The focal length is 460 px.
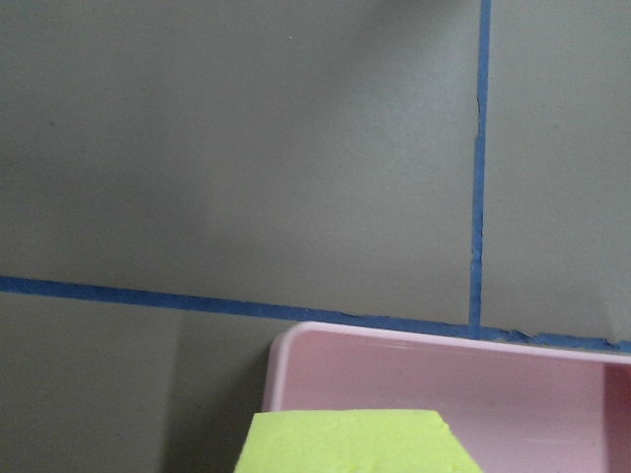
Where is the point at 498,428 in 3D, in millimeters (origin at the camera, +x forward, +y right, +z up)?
(350, 140, -145)

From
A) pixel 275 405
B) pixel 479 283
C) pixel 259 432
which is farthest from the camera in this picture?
pixel 479 283

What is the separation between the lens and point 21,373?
28.5 centimetres

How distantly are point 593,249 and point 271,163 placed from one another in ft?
0.94

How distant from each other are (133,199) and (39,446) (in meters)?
0.17

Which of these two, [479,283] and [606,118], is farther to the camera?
[606,118]

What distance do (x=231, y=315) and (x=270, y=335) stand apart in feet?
0.10

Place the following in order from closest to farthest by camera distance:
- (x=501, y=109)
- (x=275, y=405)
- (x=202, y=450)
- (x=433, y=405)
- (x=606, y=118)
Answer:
(x=275, y=405) < (x=202, y=450) < (x=433, y=405) < (x=501, y=109) < (x=606, y=118)

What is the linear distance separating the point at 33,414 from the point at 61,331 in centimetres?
5.2

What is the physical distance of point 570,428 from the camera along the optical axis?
0.36 m

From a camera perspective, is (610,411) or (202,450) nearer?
(202,450)

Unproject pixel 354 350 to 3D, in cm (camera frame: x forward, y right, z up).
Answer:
(33.3, 2.8, -8.1)

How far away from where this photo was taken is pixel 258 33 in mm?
356

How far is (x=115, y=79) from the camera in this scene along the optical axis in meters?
0.33

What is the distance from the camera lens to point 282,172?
34.4 cm

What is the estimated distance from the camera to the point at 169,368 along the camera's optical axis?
305 mm

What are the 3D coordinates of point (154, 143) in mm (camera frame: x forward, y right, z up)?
(325, -114, 68)

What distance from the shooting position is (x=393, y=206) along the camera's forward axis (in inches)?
14.20

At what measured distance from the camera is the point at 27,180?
30.2cm

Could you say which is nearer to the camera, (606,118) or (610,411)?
(610,411)

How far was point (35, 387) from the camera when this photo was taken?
0.29 metres

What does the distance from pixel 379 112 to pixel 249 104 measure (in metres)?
0.10

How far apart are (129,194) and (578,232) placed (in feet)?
1.20
